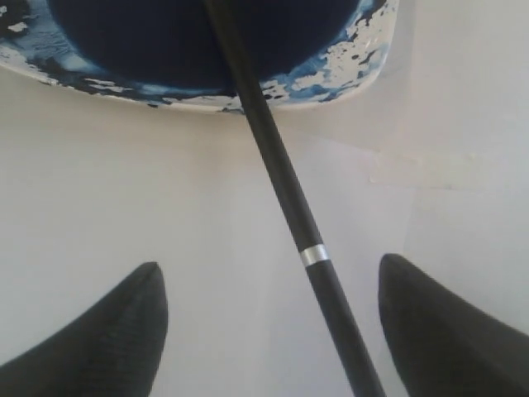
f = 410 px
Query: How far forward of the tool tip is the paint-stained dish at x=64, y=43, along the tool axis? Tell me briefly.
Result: About 14.7 centimetres, forward only.
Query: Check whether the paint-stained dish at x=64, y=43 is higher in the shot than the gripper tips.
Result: Yes.
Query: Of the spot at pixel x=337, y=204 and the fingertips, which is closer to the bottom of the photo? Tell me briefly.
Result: The fingertips are closer to the bottom edge than the spot at pixel x=337, y=204.
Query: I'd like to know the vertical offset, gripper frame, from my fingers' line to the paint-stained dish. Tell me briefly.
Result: Estimate: 6.5 centimetres up.
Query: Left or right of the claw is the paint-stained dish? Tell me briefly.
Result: Left, that's it.
